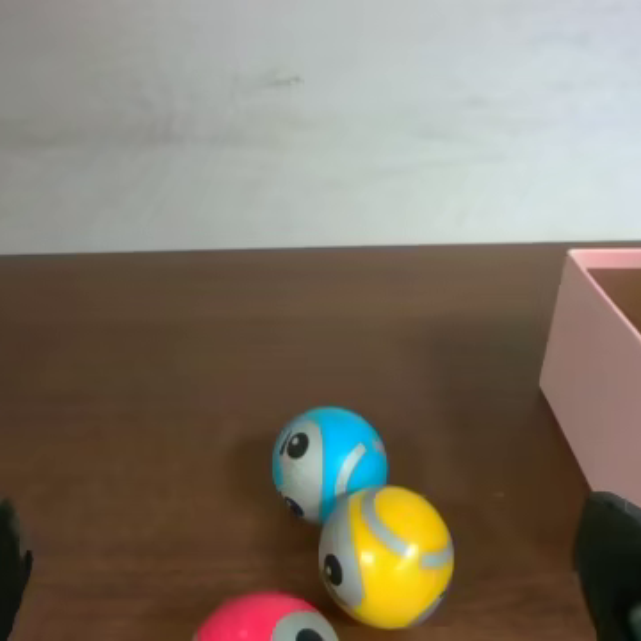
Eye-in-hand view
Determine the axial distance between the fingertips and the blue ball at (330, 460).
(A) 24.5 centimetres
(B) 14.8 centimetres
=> (B)
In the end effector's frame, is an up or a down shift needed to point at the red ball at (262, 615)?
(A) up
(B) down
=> (B)
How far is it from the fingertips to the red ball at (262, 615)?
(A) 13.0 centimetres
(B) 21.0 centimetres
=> (A)
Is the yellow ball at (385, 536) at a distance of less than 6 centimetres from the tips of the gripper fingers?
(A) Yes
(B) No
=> (B)
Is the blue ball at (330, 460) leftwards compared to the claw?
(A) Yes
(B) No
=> (B)
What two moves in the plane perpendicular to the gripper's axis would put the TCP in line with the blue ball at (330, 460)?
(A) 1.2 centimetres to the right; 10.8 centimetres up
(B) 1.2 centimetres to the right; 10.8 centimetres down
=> (B)
